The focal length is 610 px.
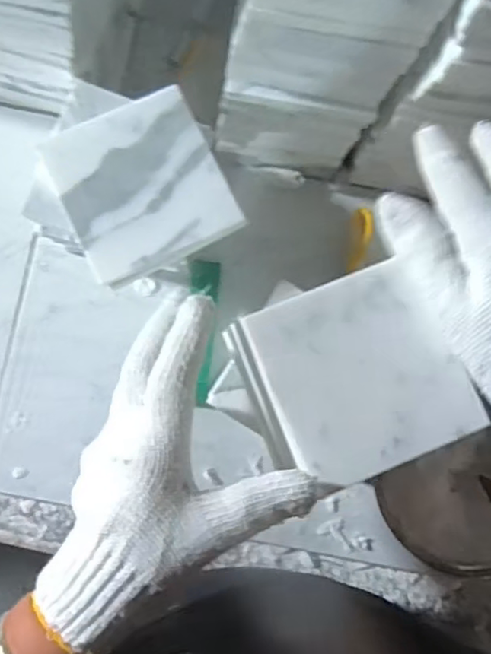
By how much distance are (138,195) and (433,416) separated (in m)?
0.219

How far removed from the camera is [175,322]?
319 mm

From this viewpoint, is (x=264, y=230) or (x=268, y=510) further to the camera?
(x=264, y=230)

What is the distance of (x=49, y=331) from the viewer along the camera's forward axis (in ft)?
1.595

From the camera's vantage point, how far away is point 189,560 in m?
0.282

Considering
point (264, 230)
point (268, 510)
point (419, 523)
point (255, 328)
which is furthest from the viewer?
point (264, 230)

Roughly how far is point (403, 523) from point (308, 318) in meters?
0.215

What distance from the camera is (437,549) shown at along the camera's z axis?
1.490ft

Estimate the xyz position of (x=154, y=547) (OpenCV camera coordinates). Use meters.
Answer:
(-0.043, 0.103, 0.279)

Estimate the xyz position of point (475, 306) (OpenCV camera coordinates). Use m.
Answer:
(0.107, -0.009, 0.292)

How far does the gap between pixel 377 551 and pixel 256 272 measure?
0.246 meters

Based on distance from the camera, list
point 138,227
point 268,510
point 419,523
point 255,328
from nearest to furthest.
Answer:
point 268,510
point 255,328
point 138,227
point 419,523

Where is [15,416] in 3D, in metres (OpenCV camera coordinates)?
(-0.182, 0.071, 0.470)

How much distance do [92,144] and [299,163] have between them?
7.32 inches

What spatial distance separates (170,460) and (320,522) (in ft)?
0.775

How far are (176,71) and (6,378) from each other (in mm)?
294

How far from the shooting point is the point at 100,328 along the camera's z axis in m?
0.489

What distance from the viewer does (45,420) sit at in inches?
18.58

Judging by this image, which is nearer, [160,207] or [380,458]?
[380,458]

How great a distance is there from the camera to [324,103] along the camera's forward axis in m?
0.407

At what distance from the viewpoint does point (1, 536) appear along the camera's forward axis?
46.9 cm

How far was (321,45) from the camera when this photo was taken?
0.351 metres

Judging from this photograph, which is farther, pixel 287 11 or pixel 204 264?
pixel 204 264
